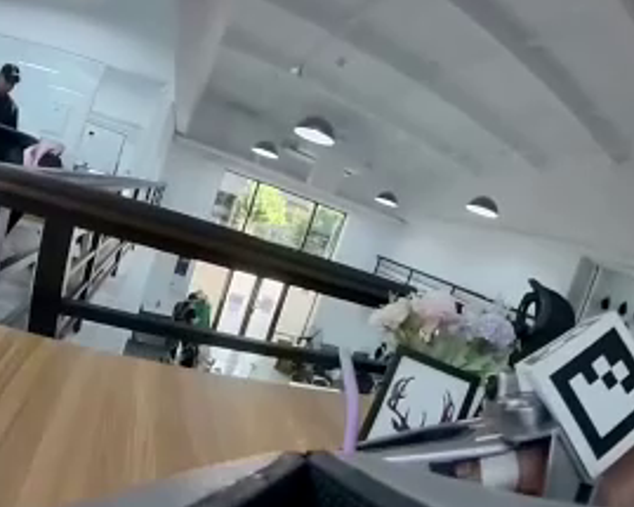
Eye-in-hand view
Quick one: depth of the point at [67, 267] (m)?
~0.63m
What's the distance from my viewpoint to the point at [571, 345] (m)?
~0.16m
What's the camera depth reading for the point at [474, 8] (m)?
~3.18m
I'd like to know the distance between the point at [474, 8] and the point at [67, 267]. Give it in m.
~4.20m
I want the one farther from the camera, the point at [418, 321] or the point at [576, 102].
the point at [576, 102]
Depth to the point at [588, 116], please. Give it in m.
~4.12m
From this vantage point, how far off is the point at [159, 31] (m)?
~4.30m
